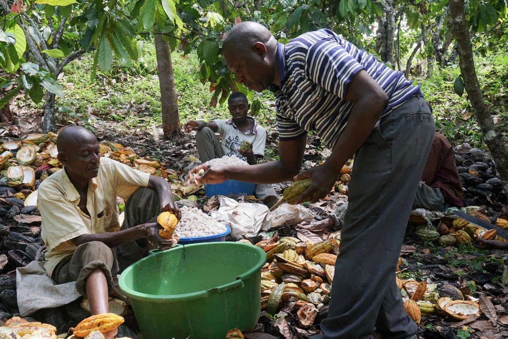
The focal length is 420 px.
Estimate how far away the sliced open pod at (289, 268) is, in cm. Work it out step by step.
Edges: (274, 263), (308, 272)
Real size ≈ 22.2 cm
Size in the image = √((308 − 274)² + (272 − 263)²) = 35 px
Distance from the camera = focal length × real size / size in the image = 420 × 22.2 / 35 = 266.4 cm
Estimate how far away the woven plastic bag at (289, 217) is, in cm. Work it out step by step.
Edges: (270, 221), (313, 216)
Real size ≈ 36.7 cm
Size in the image = √((313 − 270)² + (221 − 216)²) = 43 px
Distance from the camera = focal length × real size / size in the image = 420 × 36.7 / 43 = 358.5 cm
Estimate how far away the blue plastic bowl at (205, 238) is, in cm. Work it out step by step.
Edges: (178, 243), (230, 230)
Real size ≈ 36.2 cm
Size in the image = √((230 − 178)² + (243 − 230)²) = 54 px
Distance from the camera = focal length × real size / size in the image = 420 × 36.2 / 54 = 281.6 cm
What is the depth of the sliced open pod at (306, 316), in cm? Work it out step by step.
Edges: (307, 303), (307, 327)
Real size ≈ 12.8 cm
Size in the image = 327 − 303 = 24 px
Distance from the camera = focal length × real size / size in the image = 420 × 12.8 / 24 = 224.0 cm
